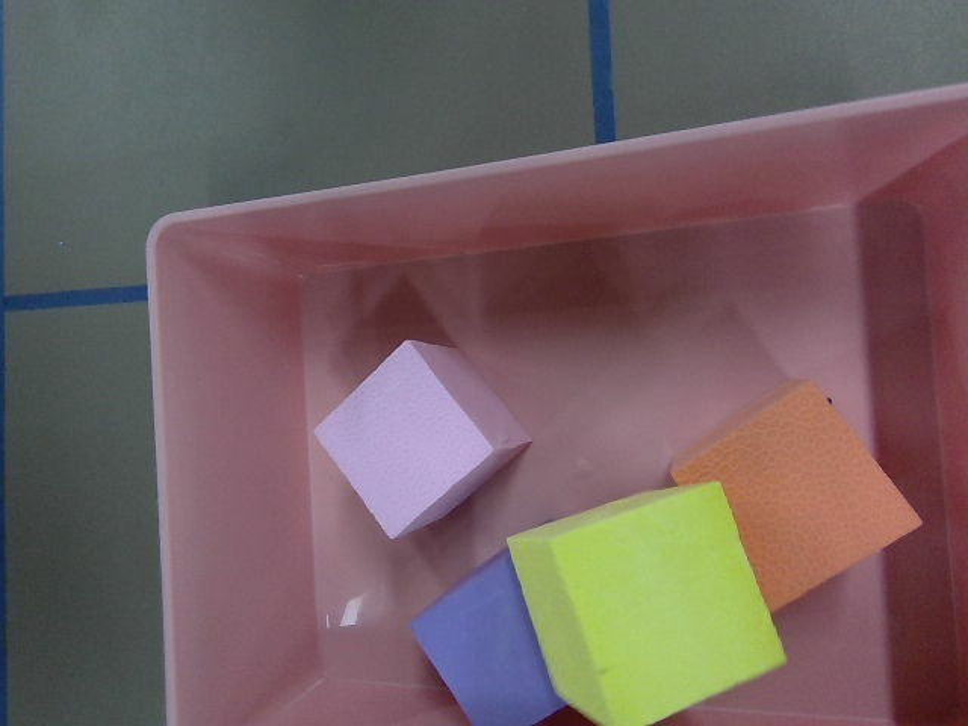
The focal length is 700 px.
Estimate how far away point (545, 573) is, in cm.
23.9
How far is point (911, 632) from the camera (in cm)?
29.3
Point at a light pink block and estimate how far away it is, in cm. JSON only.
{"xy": [421, 434], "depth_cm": 29.3}
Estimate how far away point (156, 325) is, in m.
0.293
